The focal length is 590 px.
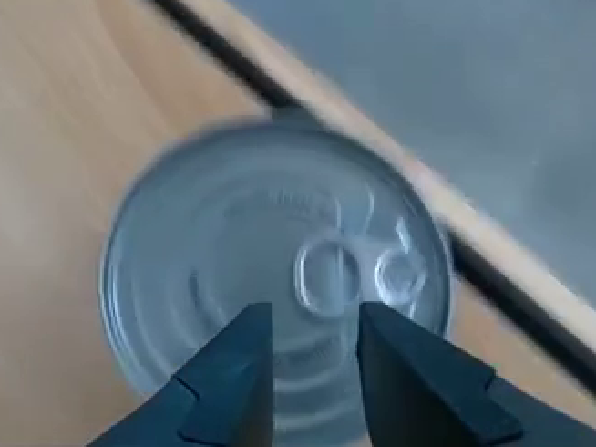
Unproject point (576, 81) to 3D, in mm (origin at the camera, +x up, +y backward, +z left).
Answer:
(232, -987, -454)

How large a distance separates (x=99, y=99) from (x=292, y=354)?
10.8 cm

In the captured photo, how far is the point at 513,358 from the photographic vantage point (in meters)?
0.18

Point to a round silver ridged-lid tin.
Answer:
[276,301]

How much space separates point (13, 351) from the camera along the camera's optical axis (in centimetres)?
16.6

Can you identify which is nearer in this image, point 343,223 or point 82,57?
point 343,223

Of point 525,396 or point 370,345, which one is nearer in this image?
point 525,396

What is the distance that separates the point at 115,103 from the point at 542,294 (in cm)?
15.8

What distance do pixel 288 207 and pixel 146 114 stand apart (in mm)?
70

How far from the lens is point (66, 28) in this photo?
202 mm

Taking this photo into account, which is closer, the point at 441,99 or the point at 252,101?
the point at 252,101

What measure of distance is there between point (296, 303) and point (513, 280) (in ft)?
0.28

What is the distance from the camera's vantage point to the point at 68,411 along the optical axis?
0.535ft

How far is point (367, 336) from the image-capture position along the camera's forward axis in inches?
3.82

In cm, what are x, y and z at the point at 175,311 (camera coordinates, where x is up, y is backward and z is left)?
(-2.2, -14.6, 3.1)

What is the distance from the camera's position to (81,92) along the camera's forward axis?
0.20 m

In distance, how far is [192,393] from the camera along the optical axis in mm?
69

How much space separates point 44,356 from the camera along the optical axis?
0.17 m
